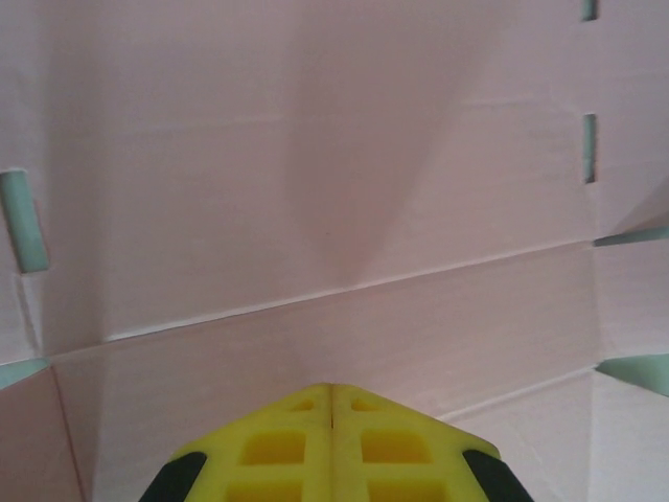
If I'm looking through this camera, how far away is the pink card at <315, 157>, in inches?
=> I'd estimate 3.7 in.
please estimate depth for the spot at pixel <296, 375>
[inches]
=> I'd say 3.9 in.
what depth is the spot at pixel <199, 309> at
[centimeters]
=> The depth is 9.1 cm.
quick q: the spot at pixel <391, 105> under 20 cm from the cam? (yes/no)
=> yes
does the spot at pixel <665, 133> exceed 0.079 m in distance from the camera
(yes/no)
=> yes
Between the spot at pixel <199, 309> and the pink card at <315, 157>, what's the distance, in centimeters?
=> Roughly 4.3 cm in a straight line.
